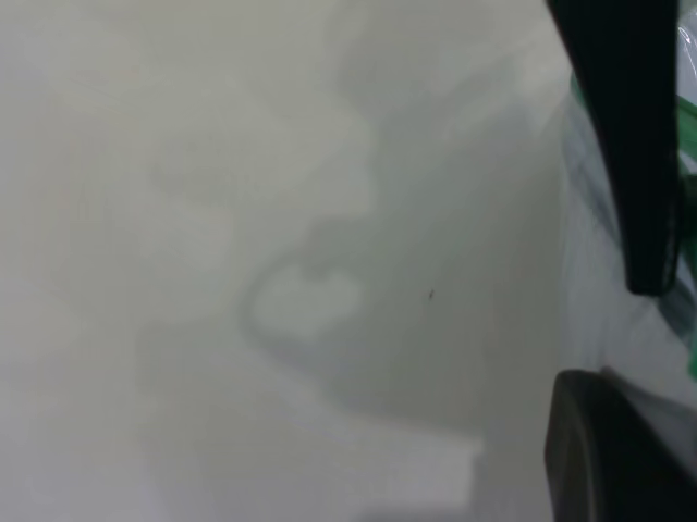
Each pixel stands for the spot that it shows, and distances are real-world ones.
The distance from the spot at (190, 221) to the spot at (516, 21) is 0.183 m.
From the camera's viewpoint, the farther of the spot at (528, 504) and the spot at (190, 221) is the spot at (190, 221).
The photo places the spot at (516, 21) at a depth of 0.324 m.
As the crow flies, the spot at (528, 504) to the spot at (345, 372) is 0.083 m.
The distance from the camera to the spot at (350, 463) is 0.253 m.
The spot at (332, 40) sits 0.335 m from the camera.
